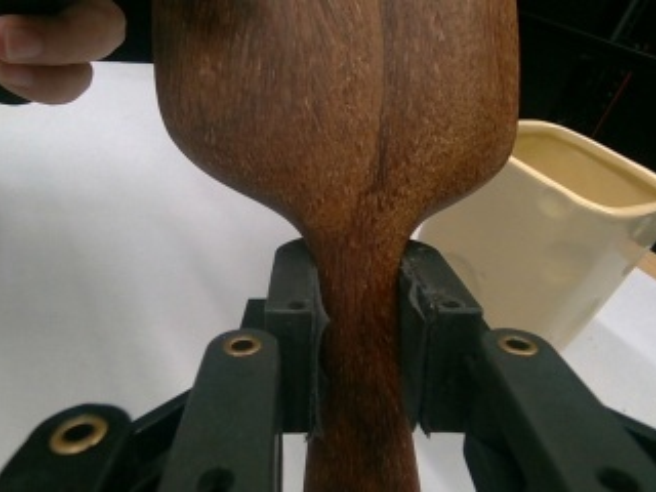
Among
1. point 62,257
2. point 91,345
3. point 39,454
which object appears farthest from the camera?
point 62,257

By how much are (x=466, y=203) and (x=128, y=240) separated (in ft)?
0.62

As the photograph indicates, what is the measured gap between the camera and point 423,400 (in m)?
0.07

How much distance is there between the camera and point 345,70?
8.1 cm

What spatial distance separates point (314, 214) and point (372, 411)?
3.8 cm

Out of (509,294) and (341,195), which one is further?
(509,294)

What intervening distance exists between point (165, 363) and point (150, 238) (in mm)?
92

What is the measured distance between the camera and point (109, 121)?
36.3 cm

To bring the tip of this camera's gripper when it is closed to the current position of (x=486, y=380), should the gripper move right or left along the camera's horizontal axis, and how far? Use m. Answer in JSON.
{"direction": "right", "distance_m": 0.017}

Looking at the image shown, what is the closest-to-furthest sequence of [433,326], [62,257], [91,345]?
1. [433,326]
2. [91,345]
3. [62,257]

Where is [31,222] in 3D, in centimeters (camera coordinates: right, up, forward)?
(-17.0, 1.4, 25.0)

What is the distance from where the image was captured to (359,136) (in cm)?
8.3

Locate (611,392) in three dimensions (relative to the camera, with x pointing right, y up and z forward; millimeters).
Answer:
(156, -80, 247)

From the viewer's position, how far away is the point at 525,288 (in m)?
0.19

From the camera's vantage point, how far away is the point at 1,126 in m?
0.32

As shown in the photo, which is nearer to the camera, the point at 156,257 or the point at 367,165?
the point at 367,165

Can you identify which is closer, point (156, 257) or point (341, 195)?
point (341, 195)

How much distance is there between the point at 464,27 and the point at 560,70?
1.63 meters

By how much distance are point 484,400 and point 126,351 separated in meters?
0.17

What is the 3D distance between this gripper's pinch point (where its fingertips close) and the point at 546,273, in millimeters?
110

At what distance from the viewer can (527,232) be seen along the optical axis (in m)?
0.18

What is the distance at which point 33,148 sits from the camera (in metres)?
0.31

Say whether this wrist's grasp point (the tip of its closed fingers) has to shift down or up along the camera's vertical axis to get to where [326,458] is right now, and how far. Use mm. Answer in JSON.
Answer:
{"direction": "down", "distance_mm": 33}

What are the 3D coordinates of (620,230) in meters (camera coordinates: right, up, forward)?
(0.112, 0.006, 0.173)

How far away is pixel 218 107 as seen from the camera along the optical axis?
3.10 inches

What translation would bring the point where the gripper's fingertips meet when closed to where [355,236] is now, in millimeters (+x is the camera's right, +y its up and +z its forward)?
(0, 8, -29)

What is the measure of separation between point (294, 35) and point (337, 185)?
1.08 inches
